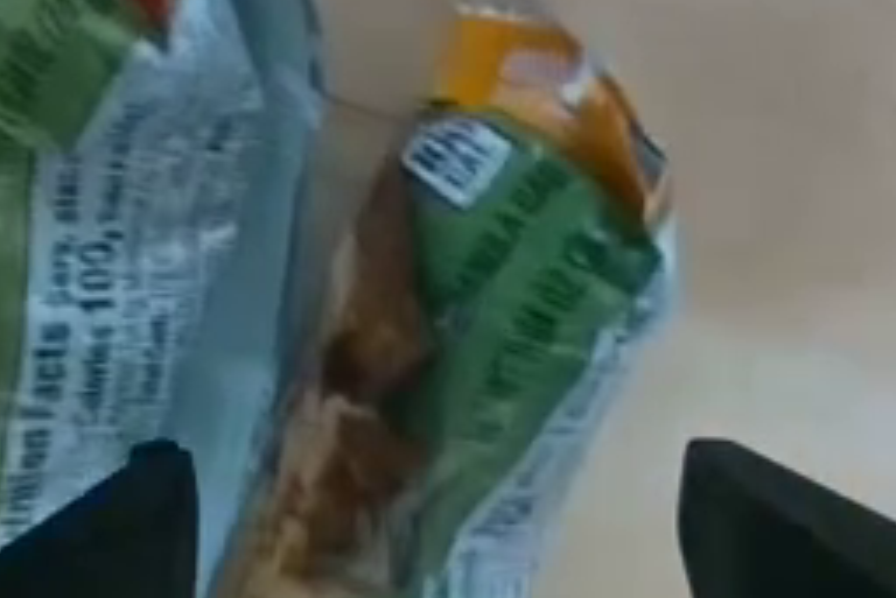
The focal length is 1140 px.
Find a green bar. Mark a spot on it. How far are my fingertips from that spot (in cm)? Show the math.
Where the fingertips would meet: pixel (467, 501), depth ≈ 10.9 cm
Green bar: pixel (449, 417), depth ≈ 10.0 cm
Forward = object depth - fingertip depth = 10.0 - 10.9 = -0.9 cm
Right of the fingertips ≈ -0.2 cm
Down from the fingertips ≈ -0.9 cm
Distance = sqrt(forward^2 + right^2 + down^2) = sqrt((-0.9)^2 + (-0.2)^2 + (-0.9)^2) = 1.3 cm
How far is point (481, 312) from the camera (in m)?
0.097
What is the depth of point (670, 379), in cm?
12.7
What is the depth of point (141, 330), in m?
0.105
